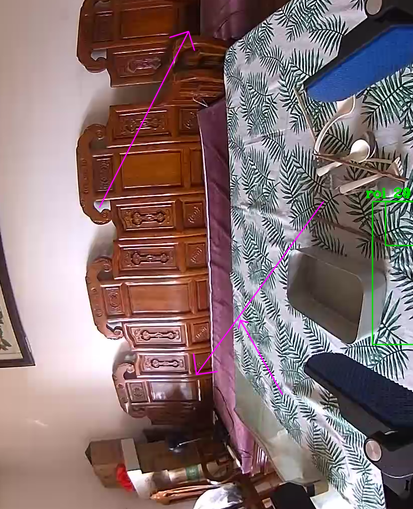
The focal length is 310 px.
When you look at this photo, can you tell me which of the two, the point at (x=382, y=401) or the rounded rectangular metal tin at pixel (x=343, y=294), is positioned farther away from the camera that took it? The rounded rectangular metal tin at pixel (x=343, y=294).
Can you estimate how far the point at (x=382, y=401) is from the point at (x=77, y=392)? 2224mm.
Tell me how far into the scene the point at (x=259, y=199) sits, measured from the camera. 792mm.
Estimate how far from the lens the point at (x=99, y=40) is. 1266mm.
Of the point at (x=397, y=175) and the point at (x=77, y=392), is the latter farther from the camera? Yes.
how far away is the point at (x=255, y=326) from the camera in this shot 914mm.
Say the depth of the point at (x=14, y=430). 1808mm.
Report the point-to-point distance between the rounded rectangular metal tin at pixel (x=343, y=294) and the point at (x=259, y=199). 363mm.
